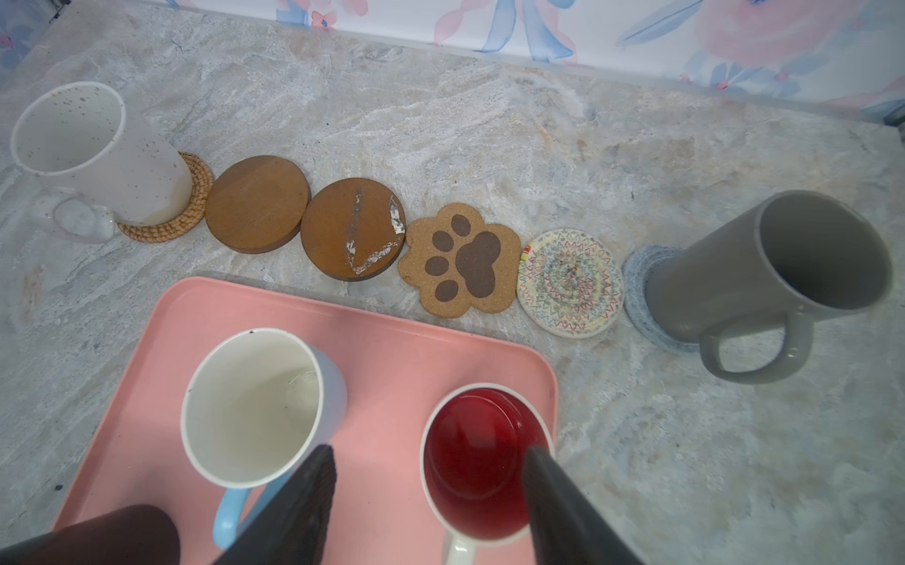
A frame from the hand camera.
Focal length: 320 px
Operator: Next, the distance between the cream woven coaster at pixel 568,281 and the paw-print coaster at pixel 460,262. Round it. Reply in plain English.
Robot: The vector from the cream woven coaster at pixel 568,281 to the paw-print coaster at pixel 460,262 has a length of 4 inches.
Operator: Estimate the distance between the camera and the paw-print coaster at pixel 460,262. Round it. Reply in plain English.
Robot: In this image, the depth of the paw-print coaster at pixel 460,262 is roughly 13 inches.
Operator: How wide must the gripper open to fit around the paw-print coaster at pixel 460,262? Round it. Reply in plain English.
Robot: The true width of the paw-print coaster at pixel 460,262 is 5 inches.
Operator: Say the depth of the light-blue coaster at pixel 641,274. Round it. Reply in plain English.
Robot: The light-blue coaster at pixel 641,274 lies at roughly 13 inches from the camera.
